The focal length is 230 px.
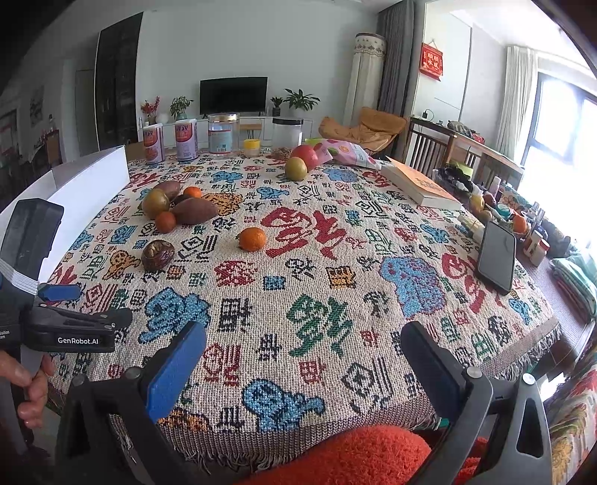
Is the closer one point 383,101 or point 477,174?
point 383,101

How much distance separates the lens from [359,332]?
0.199m

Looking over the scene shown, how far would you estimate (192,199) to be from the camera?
294 millimetres

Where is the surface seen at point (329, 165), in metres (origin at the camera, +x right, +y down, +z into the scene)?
(0.076, -0.248, 0.584)

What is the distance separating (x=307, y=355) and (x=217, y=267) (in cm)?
14.0

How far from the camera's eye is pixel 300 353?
18.0cm

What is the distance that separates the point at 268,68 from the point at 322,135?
1.382 m

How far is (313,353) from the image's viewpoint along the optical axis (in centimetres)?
18.1

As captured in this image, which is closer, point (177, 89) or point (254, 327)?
point (254, 327)

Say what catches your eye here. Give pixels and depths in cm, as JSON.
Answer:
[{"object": "book", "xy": [422, 187], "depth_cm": 44.8}, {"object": "phone", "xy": [497, 256], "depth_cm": 28.8}, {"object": "green fruit", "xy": [296, 169], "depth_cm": 44.6}, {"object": "mangosteen", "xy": [158, 254], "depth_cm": 22.5}]

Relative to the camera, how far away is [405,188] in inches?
19.34

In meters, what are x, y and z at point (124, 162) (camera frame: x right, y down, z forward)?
(-0.414, -0.221, 0.384)

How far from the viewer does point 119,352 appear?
0.146m

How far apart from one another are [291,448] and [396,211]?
408mm

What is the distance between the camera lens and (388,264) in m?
0.279

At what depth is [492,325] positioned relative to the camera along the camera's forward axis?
8.13 inches

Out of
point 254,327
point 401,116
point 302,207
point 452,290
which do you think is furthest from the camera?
point 401,116

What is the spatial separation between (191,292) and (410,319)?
22.7 cm
